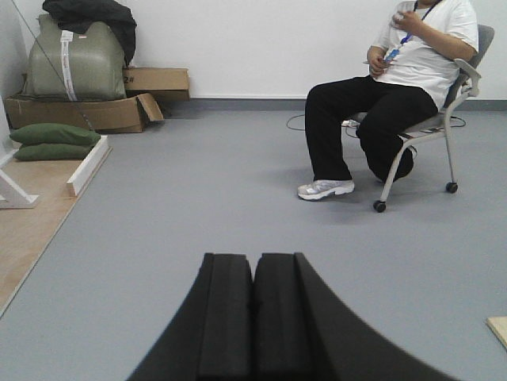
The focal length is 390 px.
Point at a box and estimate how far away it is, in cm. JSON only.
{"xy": [166, 83], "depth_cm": 291.9}
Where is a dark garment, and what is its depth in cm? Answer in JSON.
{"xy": [394, 107], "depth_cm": 173.8}
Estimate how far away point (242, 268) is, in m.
0.117
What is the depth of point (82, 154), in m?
2.306
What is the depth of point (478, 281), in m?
1.478
